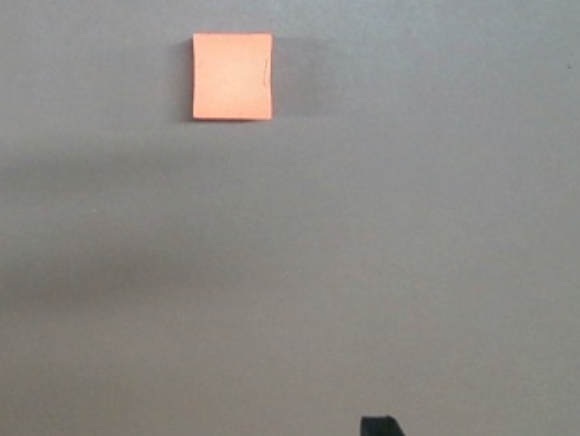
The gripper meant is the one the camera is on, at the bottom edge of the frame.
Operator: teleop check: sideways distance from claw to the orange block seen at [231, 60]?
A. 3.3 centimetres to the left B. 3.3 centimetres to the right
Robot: B.
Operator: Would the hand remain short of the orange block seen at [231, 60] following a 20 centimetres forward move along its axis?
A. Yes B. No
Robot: A.
